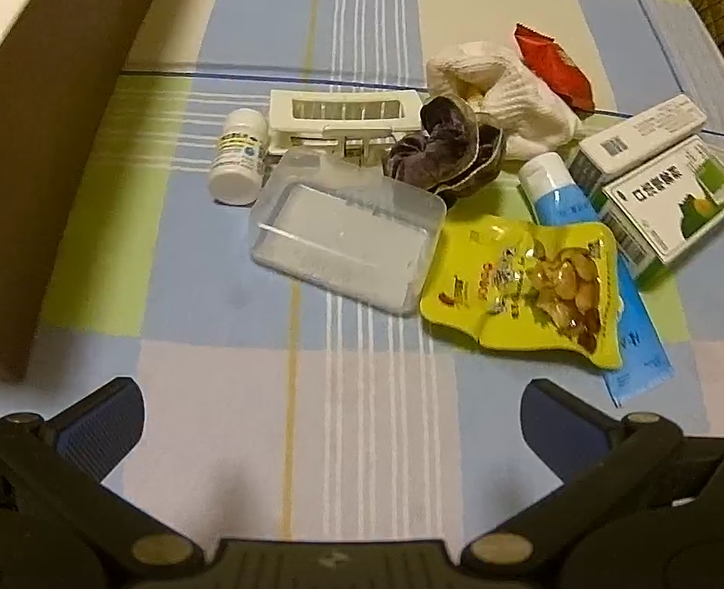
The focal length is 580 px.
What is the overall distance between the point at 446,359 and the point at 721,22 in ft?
2.579

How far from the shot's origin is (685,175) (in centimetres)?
31.0

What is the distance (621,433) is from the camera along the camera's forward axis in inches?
3.80

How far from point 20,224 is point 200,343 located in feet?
0.314

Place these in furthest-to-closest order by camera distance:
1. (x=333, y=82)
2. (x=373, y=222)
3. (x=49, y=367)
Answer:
(x=333, y=82) → (x=373, y=222) → (x=49, y=367)

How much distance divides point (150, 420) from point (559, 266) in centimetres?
20.4

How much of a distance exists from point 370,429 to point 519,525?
0.600 ft

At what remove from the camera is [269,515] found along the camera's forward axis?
224mm

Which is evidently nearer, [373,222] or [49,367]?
[49,367]

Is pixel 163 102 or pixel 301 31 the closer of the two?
pixel 163 102

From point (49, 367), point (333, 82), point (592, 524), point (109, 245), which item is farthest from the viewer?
point (333, 82)

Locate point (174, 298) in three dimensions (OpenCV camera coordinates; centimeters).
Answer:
(-8.7, 0.3, 26.0)

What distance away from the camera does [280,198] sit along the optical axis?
0.293 meters

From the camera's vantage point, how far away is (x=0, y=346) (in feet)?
0.665

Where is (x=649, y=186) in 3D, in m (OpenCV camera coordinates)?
(0.166, -0.059, 0.300)

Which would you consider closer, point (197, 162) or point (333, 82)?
point (197, 162)

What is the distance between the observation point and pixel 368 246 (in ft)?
0.943

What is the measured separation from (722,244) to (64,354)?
0.389m

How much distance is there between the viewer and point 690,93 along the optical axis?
39.3 centimetres

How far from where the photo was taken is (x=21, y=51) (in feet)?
0.585

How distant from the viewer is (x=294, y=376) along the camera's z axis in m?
0.253

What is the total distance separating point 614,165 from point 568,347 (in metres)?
0.110

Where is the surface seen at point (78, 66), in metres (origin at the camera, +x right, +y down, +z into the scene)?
(-0.139, -0.109, 0.242)
